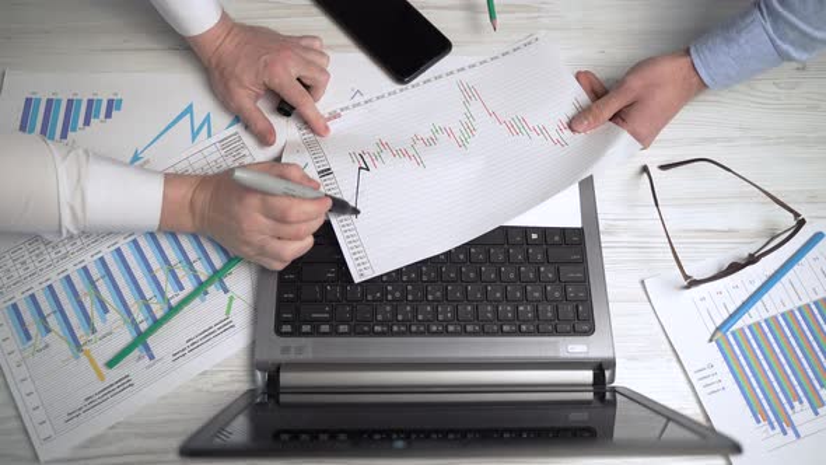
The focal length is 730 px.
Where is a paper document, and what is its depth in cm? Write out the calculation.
Position in the image: (452, 154)
Endpoints: (332, 193), (587, 101)
Span in the image = √((587 − 332)² + (193 − 101)²) = 271 px
Physical span ≈ 24.5 cm
Depth = focal length × physical span / span in the image = 730 × 24.5 / 271 = 66.0 cm
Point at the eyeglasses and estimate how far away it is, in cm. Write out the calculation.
Position in the image: (748, 258)
Endpoints: (654, 202), (783, 245)
Span in the image = √((783 − 654)² + (245 − 202)²) = 136 px
Physical span ≈ 12.3 cm
Depth = focal length × physical span / span in the image = 730 × 12.3 / 136 = 66.0 cm
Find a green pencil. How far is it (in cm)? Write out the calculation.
Position in the image: (172, 313)
Endpoints: (107, 367), (240, 257)
Span in the image = √((240 − 107)² + (367 − 257)²) = 173 px
Physical span ≈ 14.6 cm
Depth = focal length × physical span / span in the image = 730 × 14.6 / 173 = 61.6 cm
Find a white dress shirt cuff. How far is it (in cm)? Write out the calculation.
Position in the image: (122, 198)
Endpoints: (86, 185), (160, 210)
Span in the image = √((160 − 86)² + (210 − 185)²) = 78 px
Physical span ≈ 6.6 cm
Depth = focal length × physical span / span in the image = 730 × 6.6 / 78 = 61.8 cm
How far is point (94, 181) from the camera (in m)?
0.607
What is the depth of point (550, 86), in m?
0.692
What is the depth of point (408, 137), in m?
0.666
